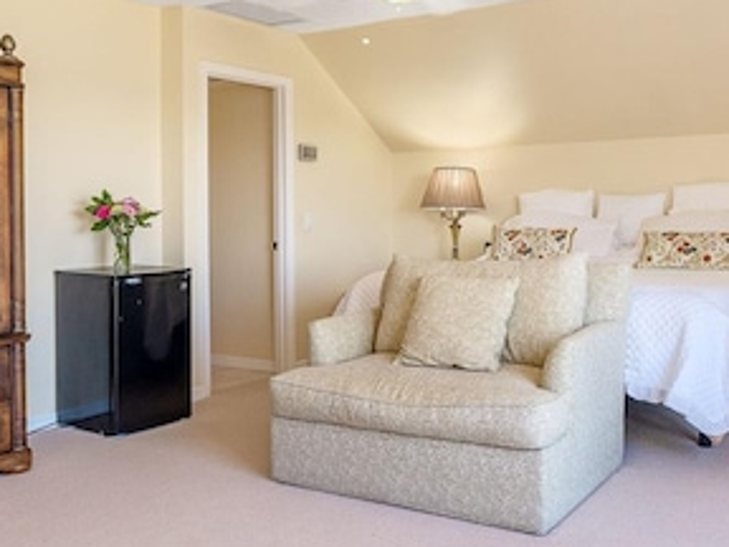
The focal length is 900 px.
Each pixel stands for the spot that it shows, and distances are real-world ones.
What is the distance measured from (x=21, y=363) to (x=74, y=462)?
1.78 ft

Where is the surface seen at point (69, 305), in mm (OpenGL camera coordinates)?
(-1581, -167, -4829)

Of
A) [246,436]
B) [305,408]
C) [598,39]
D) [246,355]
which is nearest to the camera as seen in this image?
[305,408]

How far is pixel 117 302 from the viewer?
463cm

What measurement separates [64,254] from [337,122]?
258 centimetres

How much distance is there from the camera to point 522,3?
214 inches

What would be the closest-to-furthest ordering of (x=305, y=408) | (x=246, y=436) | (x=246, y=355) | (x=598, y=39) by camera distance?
1. (x=305, y=408)
2. (x=246, y=436)
3. (x=598, y=39)
4. (x=246, y=355)

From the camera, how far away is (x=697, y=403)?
3883mm

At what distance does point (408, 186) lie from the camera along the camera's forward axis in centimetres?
742

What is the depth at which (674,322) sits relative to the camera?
403cm

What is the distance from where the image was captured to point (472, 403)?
3.30 m

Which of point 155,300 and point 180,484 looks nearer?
point 180,484

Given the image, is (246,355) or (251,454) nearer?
(251,454)

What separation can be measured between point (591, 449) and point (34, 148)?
10.5 ft

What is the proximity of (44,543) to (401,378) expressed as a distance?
1.44 m

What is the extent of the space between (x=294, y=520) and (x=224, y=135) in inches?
155

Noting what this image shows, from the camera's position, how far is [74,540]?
3.23 meters

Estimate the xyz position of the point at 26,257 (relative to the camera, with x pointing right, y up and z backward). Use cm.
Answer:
(-177, 9, -472)

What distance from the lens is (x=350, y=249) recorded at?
7006mm

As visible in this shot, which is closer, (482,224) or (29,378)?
(29,378)

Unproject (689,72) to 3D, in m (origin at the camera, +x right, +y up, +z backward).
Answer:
(2.06, 1.27, -5.62)

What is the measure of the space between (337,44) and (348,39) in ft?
0.37

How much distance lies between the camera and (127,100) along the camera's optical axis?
17.3 feet
